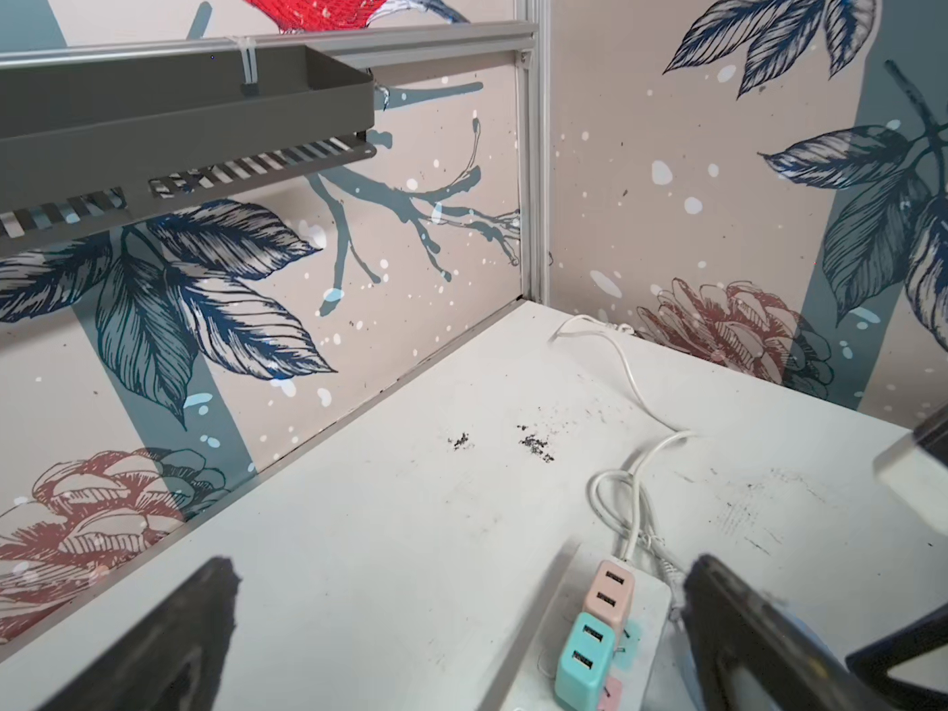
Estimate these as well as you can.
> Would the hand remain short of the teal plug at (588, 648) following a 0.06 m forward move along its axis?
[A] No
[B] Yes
B
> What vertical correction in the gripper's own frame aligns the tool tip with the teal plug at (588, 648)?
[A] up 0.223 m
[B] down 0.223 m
B
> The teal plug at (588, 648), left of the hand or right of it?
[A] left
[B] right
B
